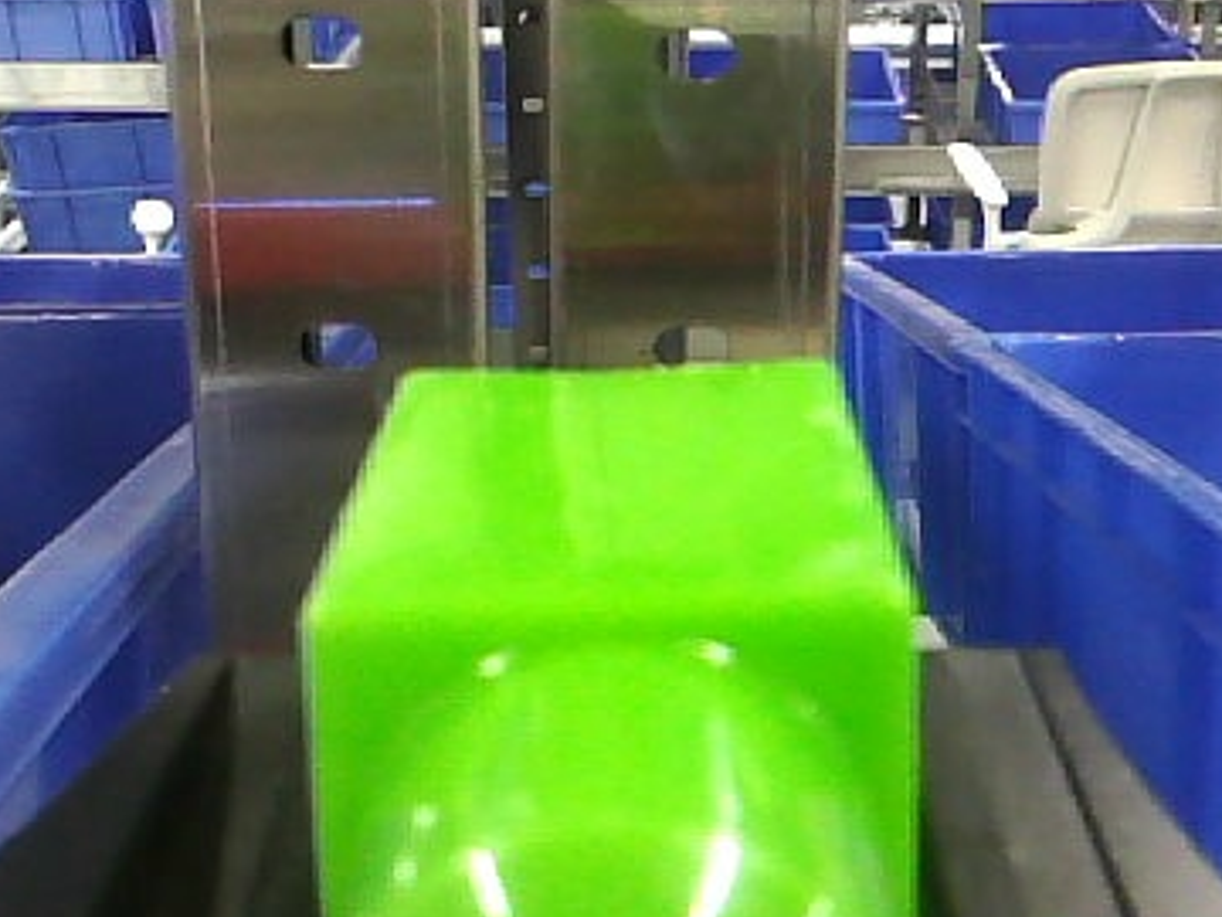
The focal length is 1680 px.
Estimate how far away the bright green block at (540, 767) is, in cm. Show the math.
Actual size ≈ 3.1 cm
Edges: (313, 767), (918, 767)
Apparent size = 918 − 313 = 605 px
Depth = focal length × actual size ÷ apparent size = 1680 × 3.1 ÷ 605 = 8.6 cm
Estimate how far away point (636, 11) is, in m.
0.256
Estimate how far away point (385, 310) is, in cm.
26.0
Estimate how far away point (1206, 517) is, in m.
0.353
